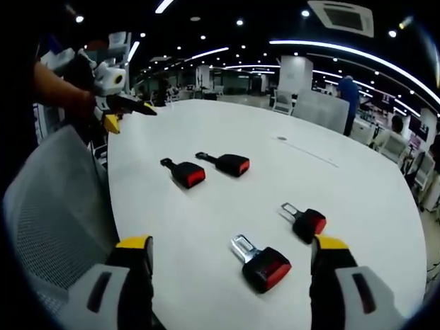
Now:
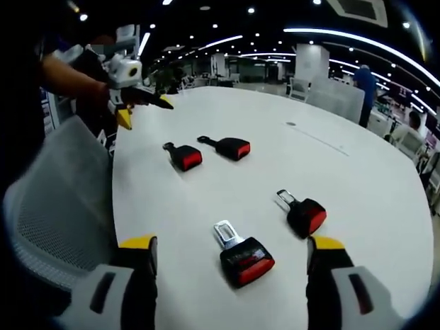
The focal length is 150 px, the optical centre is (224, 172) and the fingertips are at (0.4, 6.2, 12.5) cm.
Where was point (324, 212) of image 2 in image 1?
[325, 220]
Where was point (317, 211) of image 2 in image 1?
[318, 219]
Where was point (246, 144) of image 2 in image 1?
[246, 161]
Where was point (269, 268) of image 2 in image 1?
[286, 273]
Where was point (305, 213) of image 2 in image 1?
[308, 222]
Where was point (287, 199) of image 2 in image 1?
[291, 211]
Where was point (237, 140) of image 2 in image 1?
[236, 157]
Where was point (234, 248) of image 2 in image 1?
[255, 258]
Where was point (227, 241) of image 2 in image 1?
[246, 253]
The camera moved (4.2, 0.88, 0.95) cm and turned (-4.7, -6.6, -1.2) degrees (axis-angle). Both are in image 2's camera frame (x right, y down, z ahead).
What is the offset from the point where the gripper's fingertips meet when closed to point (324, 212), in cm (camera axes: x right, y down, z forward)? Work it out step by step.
Same point in image 1: (325, 220)
Lens distortion: too large to triangulate
Depth by eye ≈ 17.1 cm
Right of the camera ≈ 14.0 cm
Down from the camera ≈ 5.7 cm
From the fingertips = (right, down, depth) − fingertips = (14.0, 5.7, 17.1) − (0.4, 6.2, 12.5) = (13.6, -0.5, 4.6) cm
Between the fingers? no
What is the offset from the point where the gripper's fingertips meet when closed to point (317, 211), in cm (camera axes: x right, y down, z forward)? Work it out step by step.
Same point in image 1: (318, 219)
Lens distortion: too large to triangulate
Depth by eye ≈ 17.2 cm
Right of the camera ≈ 12.7 cm
Down from the camera ≈ 5.4 cm
From the fingertips = (right, down, depth) − fingertips = (12.7, 5.4, 17.2) − (0.4, 6.2, 12.5) = (12.3, -0.8, 4.7) cm
Between the fingers? no
